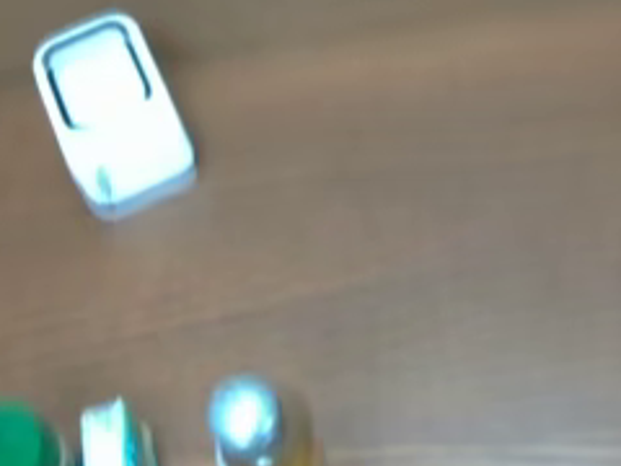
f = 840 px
farther item, point x=311, y=58 vs point x=192, y=249: Point x=311, y=58
est. distance point x=459, y=464 to point x=192, y=249: 251 millimeters
point x=443, y=345 depth (from camera): 533 millimeters
which nearer point x=459, y=464 vs point x=68, y=257: Point x=459, y=464
